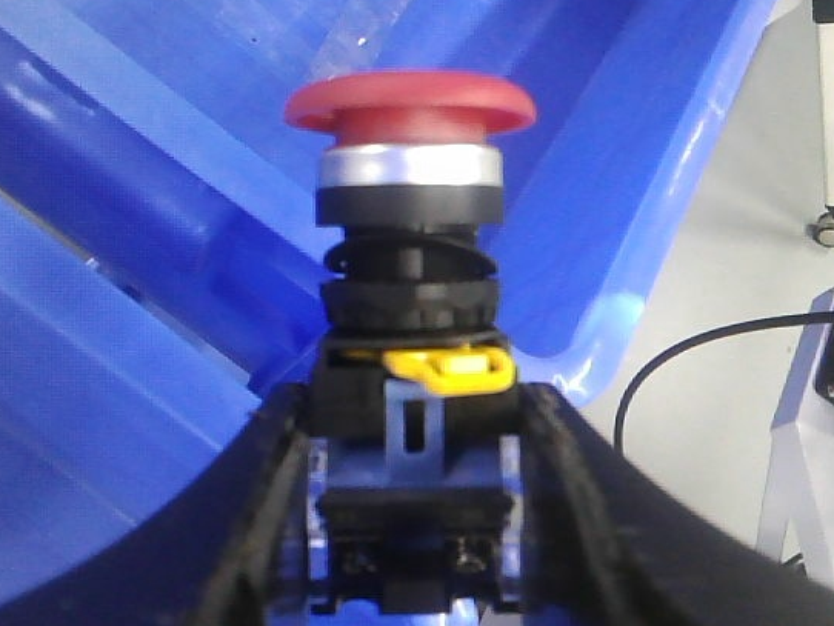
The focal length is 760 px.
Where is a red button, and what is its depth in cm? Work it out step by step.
Position in the image: (411, 103)
Endpoints: (285, 110), (532, 104)
Size in the image = sqrt((532 - 285)^2 + (110 - 104)^2) = 247 px
Physical size: about 3.7 cm
Distance from the camera = focal length * physical size / size in the image = 760 * 3.7 / 247 = 11.4 cm
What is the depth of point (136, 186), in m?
0.216
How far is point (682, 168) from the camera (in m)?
0.283
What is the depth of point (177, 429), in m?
0.192
